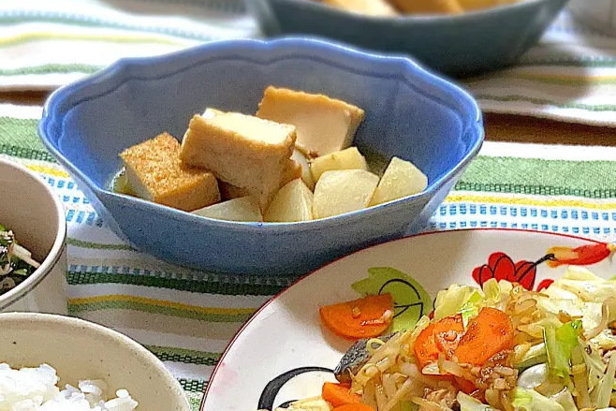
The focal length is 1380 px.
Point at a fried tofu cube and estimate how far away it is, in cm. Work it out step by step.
Pixel: (241, 150)
Opposite edges: (185, 134), (287, 163)
Apparent size = √((287 − 185)² + (163 − 134)²) = 106 px
Actual size ≈ 4.7 cm
Distance = focal length × actual size ÷ apparent size = 1380 × 4.7 ÷ 106 = 61.2 cm
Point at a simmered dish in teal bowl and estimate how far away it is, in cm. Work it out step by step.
Pixel: (264, 151)
Opposite edges: (51, 151), (477, 147)
Apparent size = √((477 − 51)² + (151 − 147)²) = 426 px
Actual size ≈ 19.6 cm
Distance = focal length × actual size ÷ apparent size = 1380 × 19.6 ÷ 426 = 63.5 cm
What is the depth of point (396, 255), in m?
0.608
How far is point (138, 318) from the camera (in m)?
0.622
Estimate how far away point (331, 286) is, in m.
0.596
